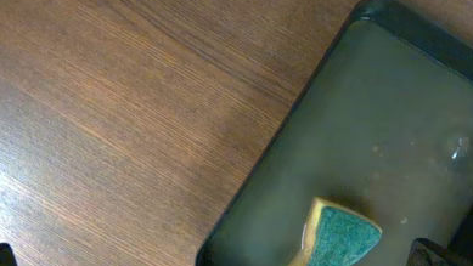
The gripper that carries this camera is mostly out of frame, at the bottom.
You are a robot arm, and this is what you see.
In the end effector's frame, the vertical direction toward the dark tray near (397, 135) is down.
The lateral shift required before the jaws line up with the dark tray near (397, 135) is 157 millimetres right.
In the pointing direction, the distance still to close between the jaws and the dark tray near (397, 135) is 230 millimetres.
